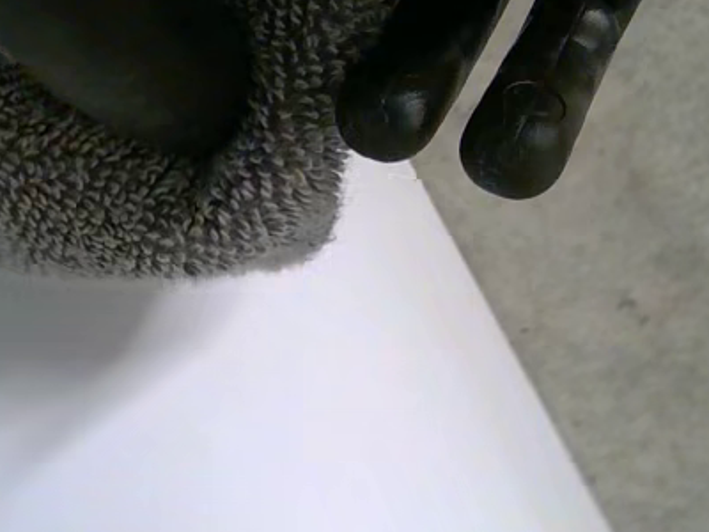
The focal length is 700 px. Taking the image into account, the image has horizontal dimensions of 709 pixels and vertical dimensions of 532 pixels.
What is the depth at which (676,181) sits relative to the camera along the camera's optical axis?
0.577 m

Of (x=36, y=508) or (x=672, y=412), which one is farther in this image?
(x=672, y=412)

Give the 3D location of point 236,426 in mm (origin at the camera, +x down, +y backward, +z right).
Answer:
(65, -289, -48)

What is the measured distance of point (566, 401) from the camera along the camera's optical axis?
65.1 centimetres

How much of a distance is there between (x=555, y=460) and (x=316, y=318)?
1.108 ft

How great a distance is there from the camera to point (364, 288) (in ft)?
1.453

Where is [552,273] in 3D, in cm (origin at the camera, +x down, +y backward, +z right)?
(0.6, -62.6, 17.1)

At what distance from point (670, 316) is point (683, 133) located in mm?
151

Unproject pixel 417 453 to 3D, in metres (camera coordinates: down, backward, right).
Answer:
(0.107, -0.418, 0.035)

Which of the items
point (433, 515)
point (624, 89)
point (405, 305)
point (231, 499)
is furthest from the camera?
point (624, 89)

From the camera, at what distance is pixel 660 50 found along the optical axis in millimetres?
556

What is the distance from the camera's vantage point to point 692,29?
54.5 centimetres

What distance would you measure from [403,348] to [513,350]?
225 mm

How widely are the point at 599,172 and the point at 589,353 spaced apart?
158 mm

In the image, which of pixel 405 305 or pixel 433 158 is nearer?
pixel 405 305

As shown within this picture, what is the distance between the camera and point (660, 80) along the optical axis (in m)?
0.561

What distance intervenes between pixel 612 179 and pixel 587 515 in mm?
285

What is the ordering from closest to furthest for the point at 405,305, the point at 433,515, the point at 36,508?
1. the point at 36,508
2. the point at 433,515
3. the point at 405,305

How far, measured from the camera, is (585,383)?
0.642m

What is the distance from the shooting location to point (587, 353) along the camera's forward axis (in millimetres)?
634

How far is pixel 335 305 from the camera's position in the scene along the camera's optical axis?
39.9 centimetres

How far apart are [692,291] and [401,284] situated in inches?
10.29

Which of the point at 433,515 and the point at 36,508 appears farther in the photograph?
the point at 433,515
